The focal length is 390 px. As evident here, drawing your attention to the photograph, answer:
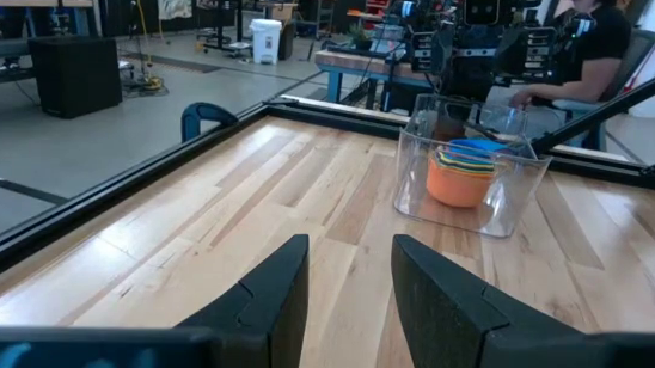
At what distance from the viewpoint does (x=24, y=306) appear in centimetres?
29.4

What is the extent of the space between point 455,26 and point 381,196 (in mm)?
250

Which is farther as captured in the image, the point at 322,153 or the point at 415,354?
the point at 322,153

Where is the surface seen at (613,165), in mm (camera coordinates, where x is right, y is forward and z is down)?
(520, 707, -34)

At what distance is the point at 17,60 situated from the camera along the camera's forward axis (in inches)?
132.72

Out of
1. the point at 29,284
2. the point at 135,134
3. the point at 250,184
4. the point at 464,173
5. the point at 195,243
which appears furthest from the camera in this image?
the point at 135,134

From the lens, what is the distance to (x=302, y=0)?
15.880ft

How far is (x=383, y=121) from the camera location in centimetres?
80.2

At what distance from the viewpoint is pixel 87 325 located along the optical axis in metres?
0.28

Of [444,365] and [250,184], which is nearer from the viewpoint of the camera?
[444,365]

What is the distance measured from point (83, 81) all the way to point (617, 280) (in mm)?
3484

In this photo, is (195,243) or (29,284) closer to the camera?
(29,284)

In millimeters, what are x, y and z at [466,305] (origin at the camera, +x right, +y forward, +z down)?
(24, 67, 21)

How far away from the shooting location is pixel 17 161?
7.508ft

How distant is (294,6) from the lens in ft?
15.69

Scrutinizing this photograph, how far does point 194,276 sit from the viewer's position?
0.35 m

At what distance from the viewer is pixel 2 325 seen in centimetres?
27.6

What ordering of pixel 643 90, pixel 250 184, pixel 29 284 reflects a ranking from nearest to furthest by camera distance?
1. pixel 29 284
2. pixel 250 184
3. pixel 643 90

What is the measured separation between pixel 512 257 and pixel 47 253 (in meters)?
0.47

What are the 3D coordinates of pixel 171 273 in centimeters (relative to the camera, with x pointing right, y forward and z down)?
(-14.2, 34.8, 8.1)

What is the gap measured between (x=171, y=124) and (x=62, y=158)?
2.888 ft

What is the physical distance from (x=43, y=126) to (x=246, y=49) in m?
2.80

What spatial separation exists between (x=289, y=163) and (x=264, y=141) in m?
0.10
